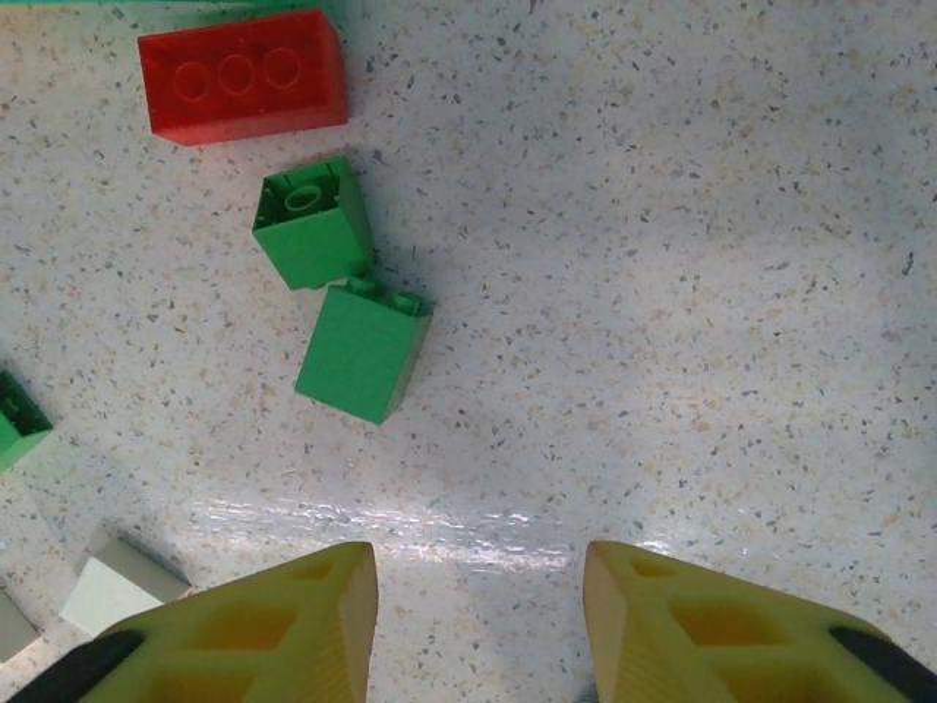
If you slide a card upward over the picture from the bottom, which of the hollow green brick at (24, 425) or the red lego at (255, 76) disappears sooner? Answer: the hollow green brick
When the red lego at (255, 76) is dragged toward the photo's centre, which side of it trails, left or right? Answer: left
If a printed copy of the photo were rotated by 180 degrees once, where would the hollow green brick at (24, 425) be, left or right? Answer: right
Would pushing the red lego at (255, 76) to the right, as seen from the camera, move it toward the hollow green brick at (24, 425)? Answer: no
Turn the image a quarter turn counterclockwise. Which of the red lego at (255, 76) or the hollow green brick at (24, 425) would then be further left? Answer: the red lego
